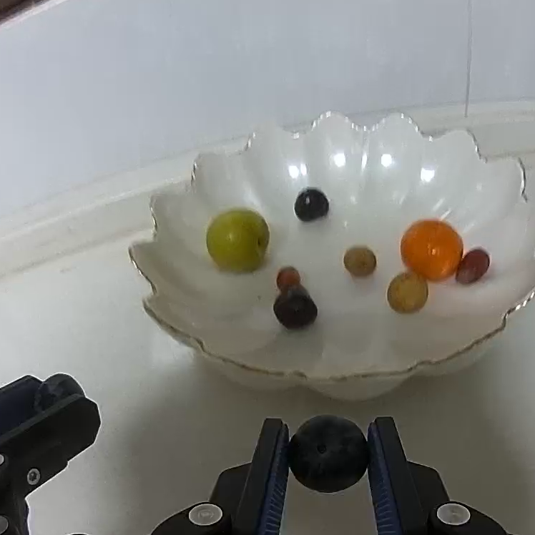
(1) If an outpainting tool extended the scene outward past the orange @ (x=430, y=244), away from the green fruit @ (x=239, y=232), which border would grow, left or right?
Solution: Right
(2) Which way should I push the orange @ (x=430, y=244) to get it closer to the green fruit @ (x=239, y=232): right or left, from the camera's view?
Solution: Left
